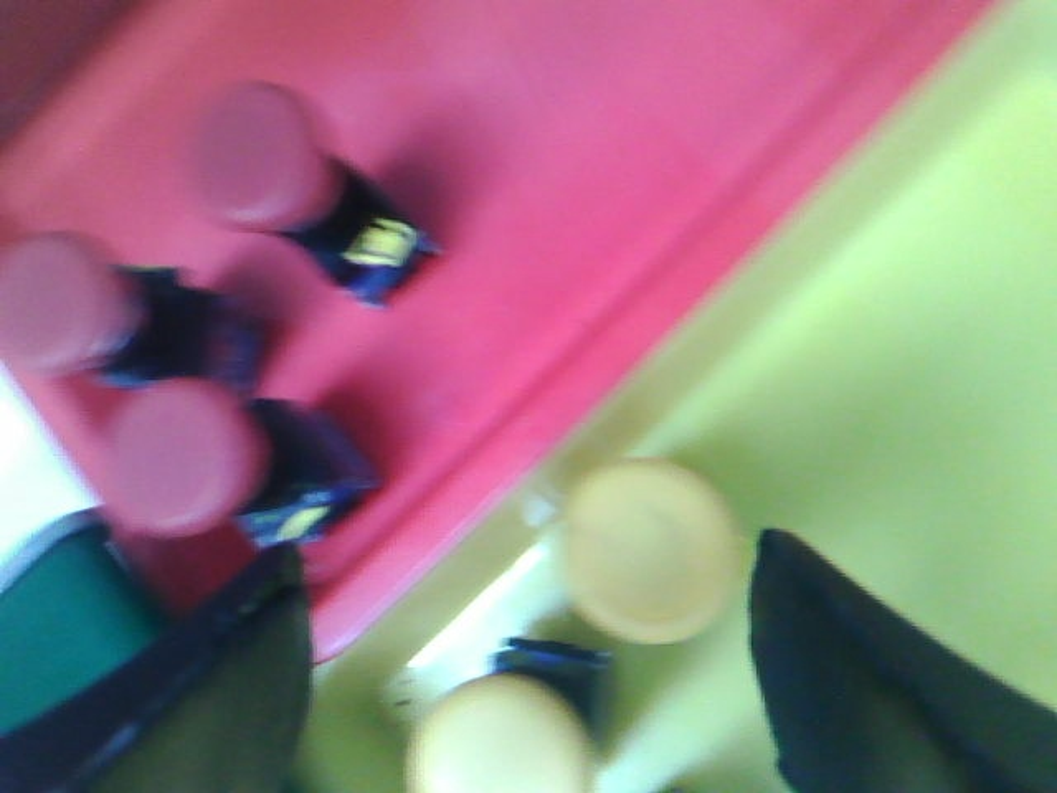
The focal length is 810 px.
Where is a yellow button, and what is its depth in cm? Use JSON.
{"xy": [651, 549], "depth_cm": 17.0}
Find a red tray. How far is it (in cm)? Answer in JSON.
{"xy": [597, 152], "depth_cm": 26.4}
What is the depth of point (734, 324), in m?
0.237
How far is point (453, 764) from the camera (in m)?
0.169
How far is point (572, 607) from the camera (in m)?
0.245
